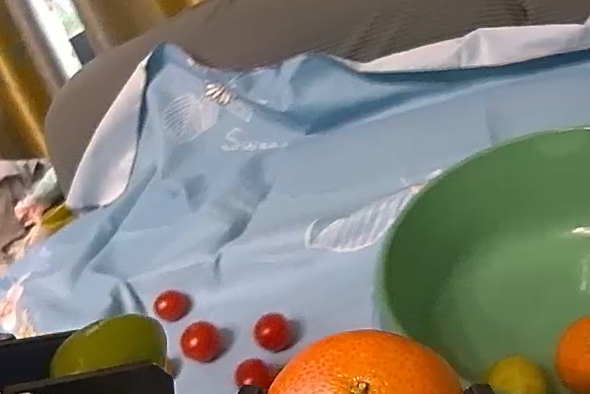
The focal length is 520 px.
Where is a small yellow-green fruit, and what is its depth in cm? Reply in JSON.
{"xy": [516, 378], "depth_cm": 23.8}
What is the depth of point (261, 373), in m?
0.322
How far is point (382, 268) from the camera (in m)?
0.259
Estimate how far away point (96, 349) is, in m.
0.145
